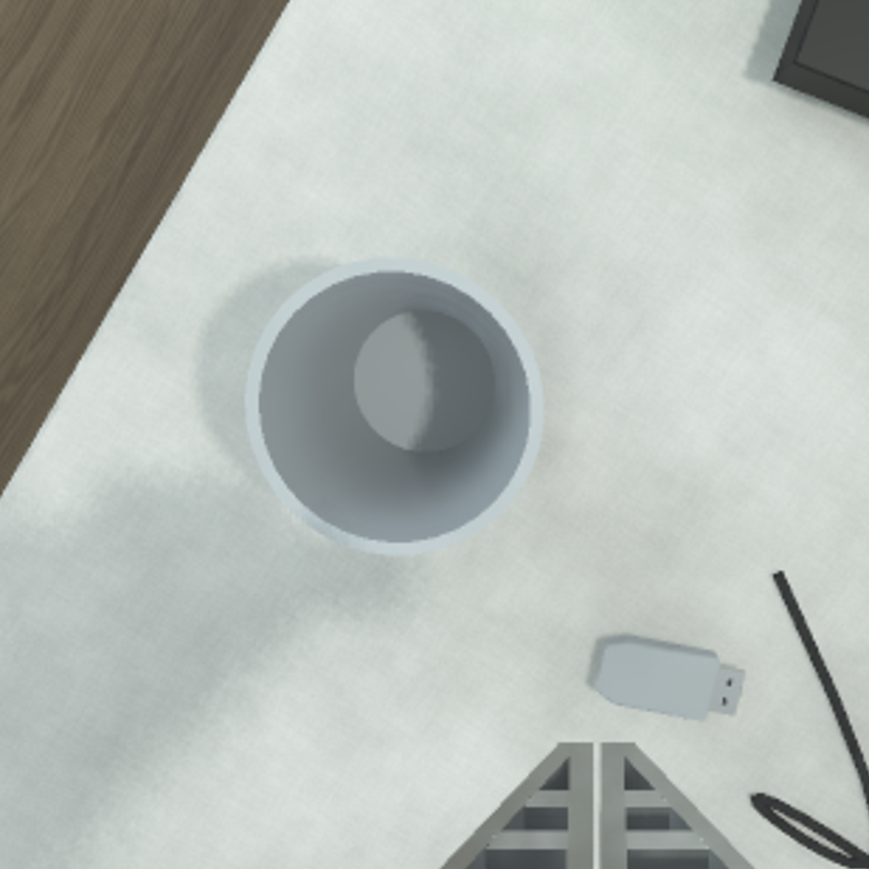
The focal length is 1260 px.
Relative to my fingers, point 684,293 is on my right.
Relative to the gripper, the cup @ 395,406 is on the left.
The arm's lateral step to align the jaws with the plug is 2.3 cm right.
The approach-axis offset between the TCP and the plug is 19.1 cm.
